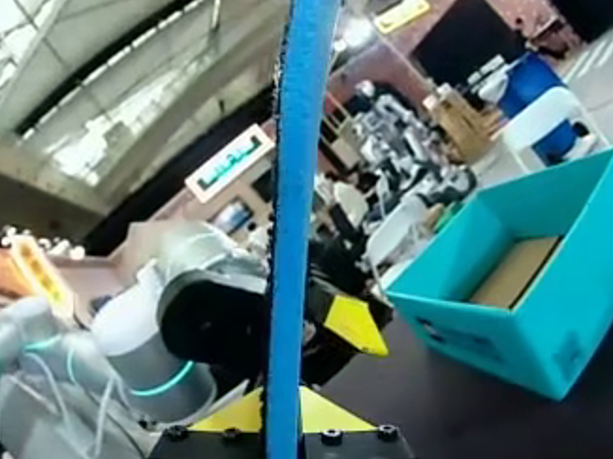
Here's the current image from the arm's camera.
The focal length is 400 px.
Query: Estimate how far from the lens the spot at pixel [405, 183] is.
Result: around 4.93 metres
Query: Can you tell if the spot at pixel [433, 32] is closer to the camera than the spot at pixel [0, 269]?
Result: no
Query: Find the distance between the spot at pixel [324, 369] and the camera.
Result: around 1.70 metres
Query: Which has the larger distance to the camera, the spot at pixel [499, 142] or the spot at pixel [384, 458]?
Result: the spot at pixel [499, 142]
Query: Given 13 metres, is the spot at pixel [262, 68] nearer the camera than that?
Result: yes
